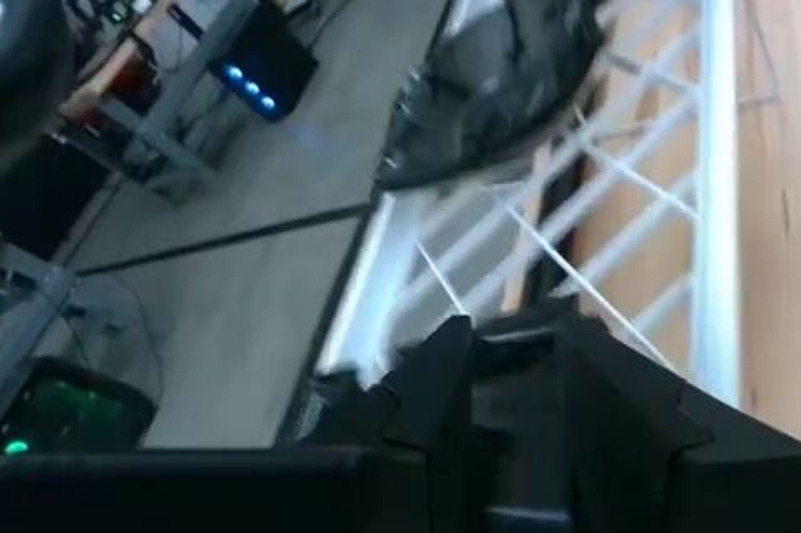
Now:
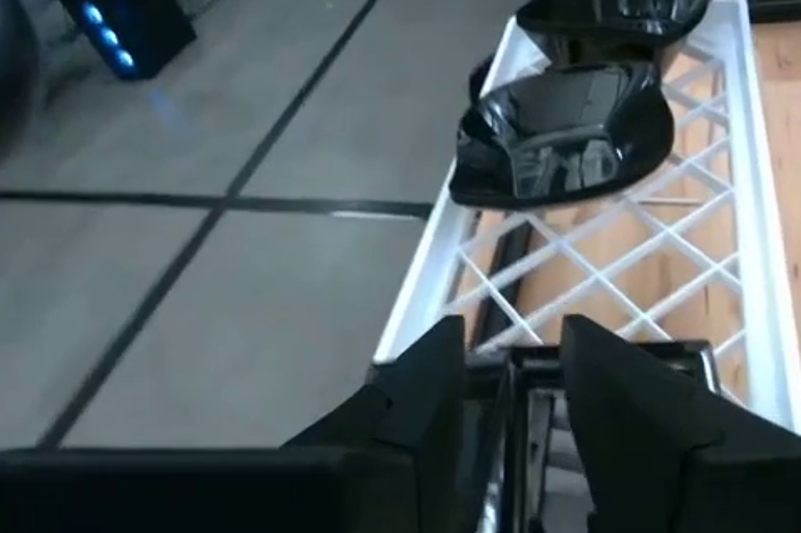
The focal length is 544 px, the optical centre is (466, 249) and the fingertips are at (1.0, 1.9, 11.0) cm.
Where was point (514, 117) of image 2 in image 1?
[434, 75]
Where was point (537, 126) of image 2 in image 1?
[472, 77]
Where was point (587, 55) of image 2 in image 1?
out of view
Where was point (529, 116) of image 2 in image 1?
[458, 68]
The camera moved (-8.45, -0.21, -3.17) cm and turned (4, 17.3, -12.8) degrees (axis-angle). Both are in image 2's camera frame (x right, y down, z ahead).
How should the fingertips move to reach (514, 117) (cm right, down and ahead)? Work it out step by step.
Same point in image 1: (434, 75)
Lens distortion: small
Without the rotation = (434, 75) rotated by (-4, -17.3, 12.8) degrees = (303, 86)
Shift in x = 303 - 514 = -211 px
Pixels from centre = 303 - 466 = -163 px
Depth = (focal length × move right - pixels from centre × move ahead) / shift = (544 × (-8.45) - (-163) × (-3.17)) / (-211) = (-4596.8 - 516.71) / (-211) = -5113.51 / (-211) = 24.2 cm
Right of the camera = (x - centre x) × depth / focal length = (514 - 466) × 24.2 / 544 = 2.1 cm
Down from the camera = (y - centre y) × depth / focal length = (117 - 249) × 24.2 / 544 = -5.9 cm
From the fingertips = (right, down, depth) - fingertips = (2.1, -5.9, 24.2) - (1.0, 1.9, 11.0) = (1.1, -7.8, 13.2) cm
Between the fingers? no
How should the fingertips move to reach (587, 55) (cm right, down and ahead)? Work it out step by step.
Same point in image 1: out of view, so can't triangulate
Estimated depth ≈ 27.3 cm
Right of the camera = (x - centre x) × depth / focal length = (587 - 466) × 27.3 / 544 = 6.1 cm
Down from the camera = (y - centre y) × depth / focal length = (55 - 249) × 27.3 / 544 = -9.7 cm
From the fingertips = (right, down, depth) - fingertips = (6.1, -9.7, 27.3) - (1.0, 1.9, 11.0) = (5.1, -11.6, 16.3) cm
Between the fingers? no
